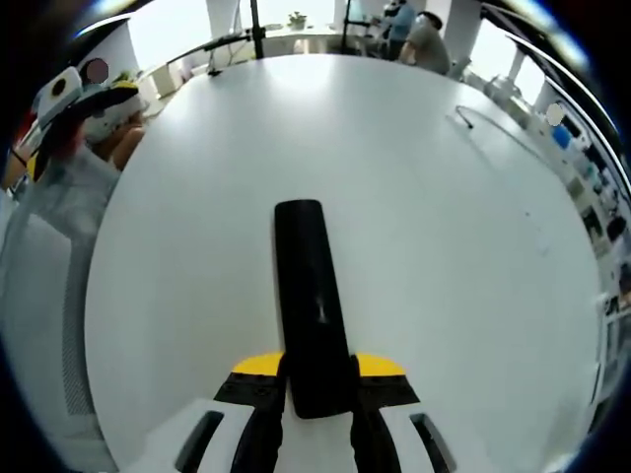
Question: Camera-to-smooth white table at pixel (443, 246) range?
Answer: 159 mm.

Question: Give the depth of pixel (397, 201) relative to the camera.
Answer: 176 mm.

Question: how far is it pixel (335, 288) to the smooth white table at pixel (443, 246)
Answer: 107 mm.

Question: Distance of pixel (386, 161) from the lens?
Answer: 200 mm.

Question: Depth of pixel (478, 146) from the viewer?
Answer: 243 mm.

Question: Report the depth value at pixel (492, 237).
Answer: 166 mm.

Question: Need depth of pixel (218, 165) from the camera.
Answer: 193 mm.

